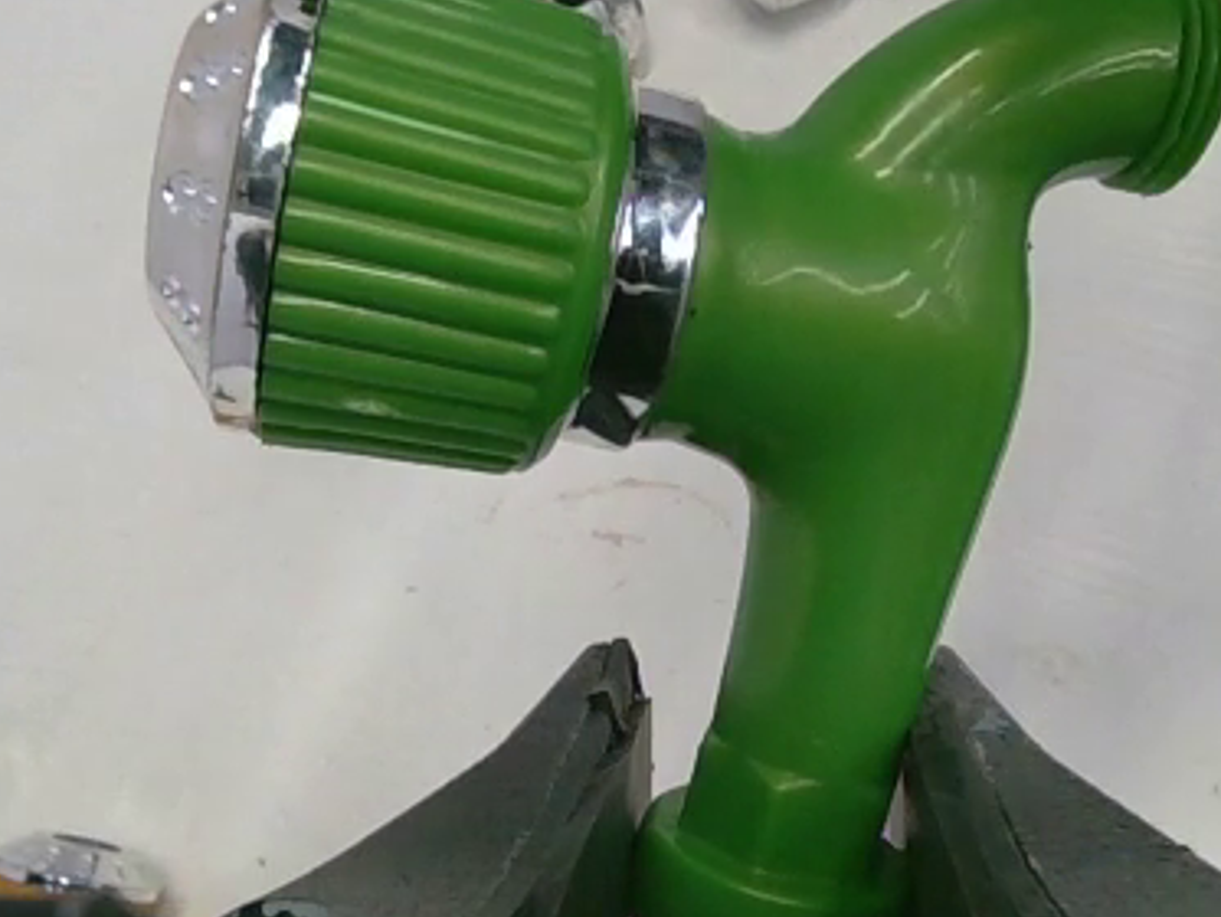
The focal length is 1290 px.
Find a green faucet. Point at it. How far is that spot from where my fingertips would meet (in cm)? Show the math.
Where the fingertips would meet: pixel (778, 676), depth ≈ 14.9 cm
Green faucet: pixel (440, 247), depth ≈ 8.4 cm
Ahead = object depth - fingertip depth = 8.4 - 14.9 = -6.5 cm
Right of the fingertips ≈ -2.2 cm
Down from the fingertips ≈ -3.6 cm
Distance = √(ahead² + right² + down²) = √((-6.5)² + (-2.2)² + (-3.6)²) = 7.7 cm
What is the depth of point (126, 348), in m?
0.390
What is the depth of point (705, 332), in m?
0.093
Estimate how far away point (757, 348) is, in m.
0.094
